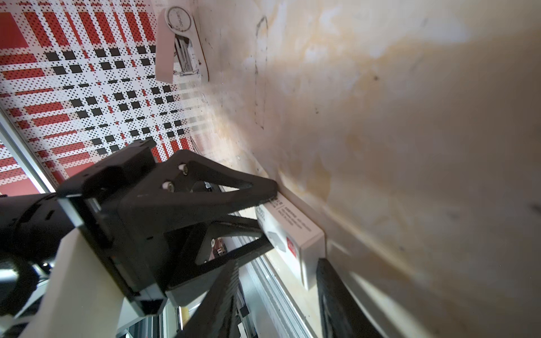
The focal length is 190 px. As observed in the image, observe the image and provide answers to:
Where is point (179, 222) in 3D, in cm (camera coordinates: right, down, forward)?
(-5.0, 2.8, 10.0)

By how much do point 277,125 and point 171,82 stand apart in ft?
0.49

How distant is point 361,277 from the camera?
0.264 feet

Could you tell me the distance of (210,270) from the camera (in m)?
0.12

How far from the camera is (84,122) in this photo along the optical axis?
0.56 metres

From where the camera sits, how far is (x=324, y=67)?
64mm

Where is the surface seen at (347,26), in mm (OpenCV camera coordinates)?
(20, -37, 53)

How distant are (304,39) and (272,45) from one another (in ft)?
0.08

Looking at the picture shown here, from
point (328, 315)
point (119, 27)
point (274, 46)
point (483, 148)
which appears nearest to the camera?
point (483, 148)

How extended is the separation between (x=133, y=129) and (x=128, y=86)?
0.413ft

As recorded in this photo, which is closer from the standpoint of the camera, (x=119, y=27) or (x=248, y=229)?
(x=248, y=229)

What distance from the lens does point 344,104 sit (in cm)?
6.2

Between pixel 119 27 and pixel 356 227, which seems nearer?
pixel 356 227

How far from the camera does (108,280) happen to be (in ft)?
0.34

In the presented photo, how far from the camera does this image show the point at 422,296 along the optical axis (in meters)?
0.06

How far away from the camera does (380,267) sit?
0.07 metres

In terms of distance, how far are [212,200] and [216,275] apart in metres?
0.05

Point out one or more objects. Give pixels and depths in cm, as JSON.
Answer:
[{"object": "box", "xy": [295, 231], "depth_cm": 9.6}]
